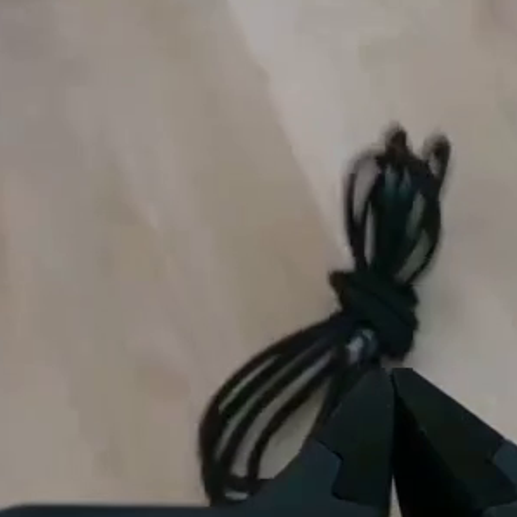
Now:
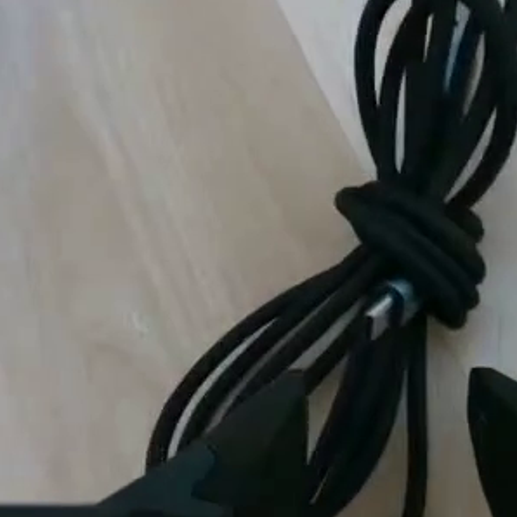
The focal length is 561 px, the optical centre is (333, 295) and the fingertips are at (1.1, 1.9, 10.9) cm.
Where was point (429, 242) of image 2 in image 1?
[386, 307]
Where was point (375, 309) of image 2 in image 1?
[353, 344]
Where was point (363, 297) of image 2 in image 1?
[342, 340]
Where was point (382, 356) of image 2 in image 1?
[352, 375]
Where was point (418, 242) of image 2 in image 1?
[380, 307]
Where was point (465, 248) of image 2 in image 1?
[407, 311]
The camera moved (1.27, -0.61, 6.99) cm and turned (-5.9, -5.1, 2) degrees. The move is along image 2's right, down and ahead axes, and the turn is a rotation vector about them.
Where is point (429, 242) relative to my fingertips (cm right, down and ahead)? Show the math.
Same point in image 1: (386, 307)
Lens distortion: small
With the camera's turn undone = (386, 307) rotated by (5.9, 5.1, -2) degrees = (437, 246)
Disparity in x = 437 - 429 = 8 px, too small to triangulate
Depth ≈ 11.2 cm
Right of the camera = (x - centre x) × depth / focal length = (429 - 333) × 11.2 / 561 = 1.9 cm
Down from the camera = (y - centre y) × depth / focal length = (242 - 295) × 11.2 / 561 = -1.1 cm
From the fingertips = (right, down, depth) - fingertips = (1.9, -1.1, 11.2) - (1.1, 1.9, 10.9) = (0.8, -3.0, 0.3) cm
Would the fingertips close on that exact spot? no
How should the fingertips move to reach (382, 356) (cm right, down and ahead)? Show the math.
Same point in image 1: (352, 375)
Lens distortion: small
With the camera's turn undone = (352, 375) rotated by (5.9, 5.1, -2) degrees = (404, 315)
Disparity in y = 315 - 356 = -41 px
Pixels from centre = 315 - 295 = 20 px
Depth = (focal length × move down - pixels from centre × move ahead) / disparity = (561 × (-0.61) - 20 × 6.99) / (-41) = (-342.21 - 139.8) / (-41) = -482.01 / (-41) = 11.8 cm
Right of the camera = (x - centre x) × depth / focal length = (382 - 333) × 11.8 / 561 = 1.0 cm
Down from the camera = (y - centre y) × depth / focal length = (356 - 295) × 11.8 / 561 = 1.3 cm
From the fingertips = (right, down, depth) - fingertips = (1.0, 1.3, 11.8) - (1.1, 1.9, 10.9) = (-0.1, -0.6, 0.9) cm
Would the fingertips close on that exact spot? maybe
